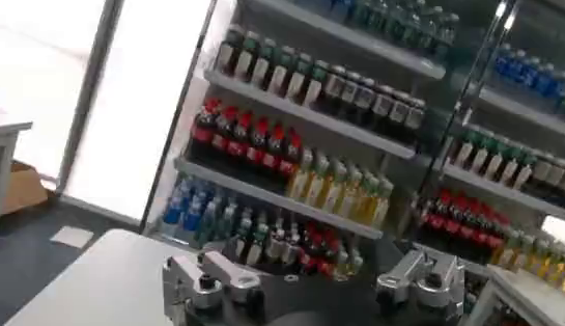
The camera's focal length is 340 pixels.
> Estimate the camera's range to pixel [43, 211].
Roughly 1.882 m.
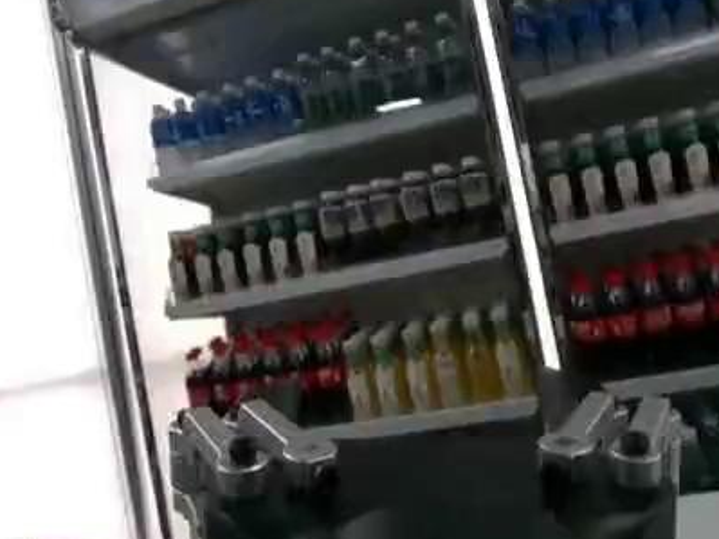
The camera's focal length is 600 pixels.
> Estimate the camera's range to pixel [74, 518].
Roughly 2.454 m.
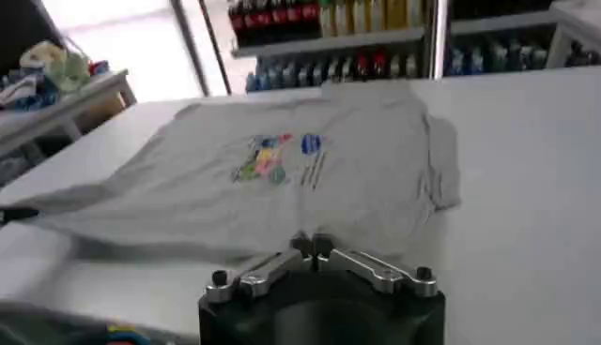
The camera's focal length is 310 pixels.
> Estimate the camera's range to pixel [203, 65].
Roughly 2.228 m.
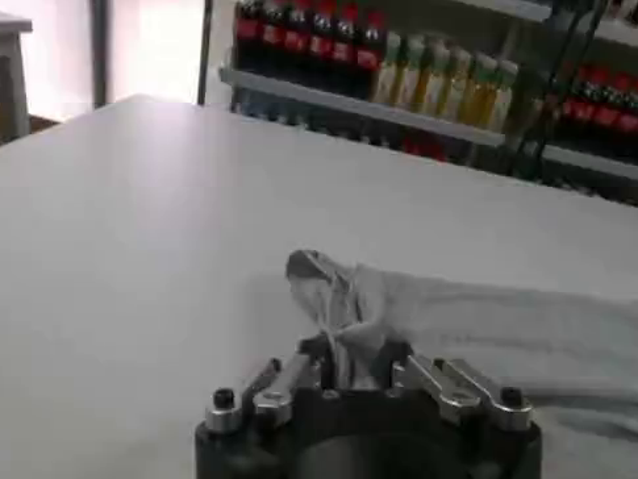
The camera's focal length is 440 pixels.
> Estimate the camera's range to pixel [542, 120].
Roughly 1.203 m.
